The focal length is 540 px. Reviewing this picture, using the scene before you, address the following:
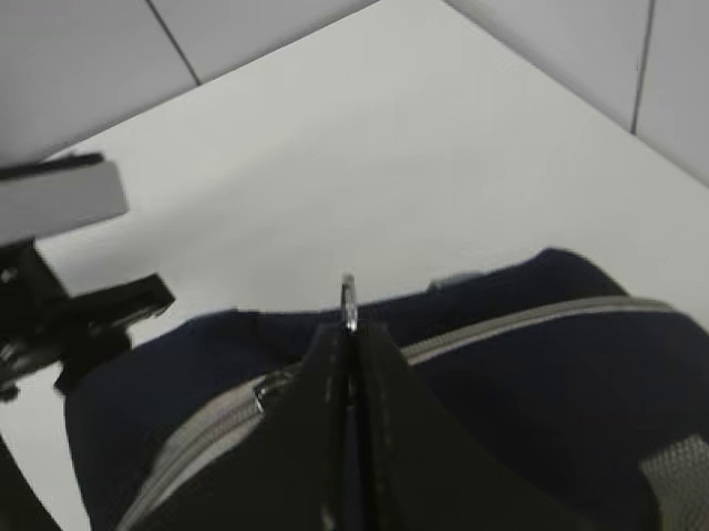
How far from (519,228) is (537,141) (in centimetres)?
11.1

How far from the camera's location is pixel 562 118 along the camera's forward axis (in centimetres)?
53.6

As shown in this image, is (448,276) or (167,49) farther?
(167,49)

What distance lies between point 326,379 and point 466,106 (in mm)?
538

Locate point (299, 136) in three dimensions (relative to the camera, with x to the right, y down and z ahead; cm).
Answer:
(-6.7, -12.7, 63.1)

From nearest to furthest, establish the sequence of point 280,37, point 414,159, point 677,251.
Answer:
point 677,251 → point 414,159 → point 280,37

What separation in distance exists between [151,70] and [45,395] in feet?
1.401

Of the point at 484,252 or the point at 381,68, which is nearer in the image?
the point at 484,252

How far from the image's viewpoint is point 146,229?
59.6 cm

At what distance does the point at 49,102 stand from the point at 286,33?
0.318 m

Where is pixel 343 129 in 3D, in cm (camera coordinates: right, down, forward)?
(-1.5, -13.1, 61.7)

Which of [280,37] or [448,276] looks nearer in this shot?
[448,276]

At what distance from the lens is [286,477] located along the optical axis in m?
0.066

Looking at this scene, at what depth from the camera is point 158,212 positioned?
609 millimetres

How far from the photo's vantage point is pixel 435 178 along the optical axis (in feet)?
1.740

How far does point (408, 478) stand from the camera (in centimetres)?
6.5

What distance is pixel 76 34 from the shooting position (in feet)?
2.121

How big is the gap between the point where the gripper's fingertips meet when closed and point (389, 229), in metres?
0.386

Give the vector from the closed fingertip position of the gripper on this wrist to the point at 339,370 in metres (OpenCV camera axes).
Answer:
(-0.002, -0.004, -0.027)

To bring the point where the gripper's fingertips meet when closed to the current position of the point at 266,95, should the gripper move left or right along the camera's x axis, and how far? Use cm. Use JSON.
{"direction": "left", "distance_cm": 11.6}

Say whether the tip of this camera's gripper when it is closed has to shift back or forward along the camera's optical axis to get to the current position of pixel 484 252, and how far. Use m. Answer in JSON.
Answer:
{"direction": "forward", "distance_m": 0.338}

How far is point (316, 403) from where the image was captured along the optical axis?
84 mm

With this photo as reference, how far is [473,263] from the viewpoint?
45.5cm

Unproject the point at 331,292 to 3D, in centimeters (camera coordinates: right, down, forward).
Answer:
(-2.2, 4.1, 47.5)

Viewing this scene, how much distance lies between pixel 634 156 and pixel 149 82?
1.924 feet

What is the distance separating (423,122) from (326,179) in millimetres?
124

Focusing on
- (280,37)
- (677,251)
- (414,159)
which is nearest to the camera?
(677,251)
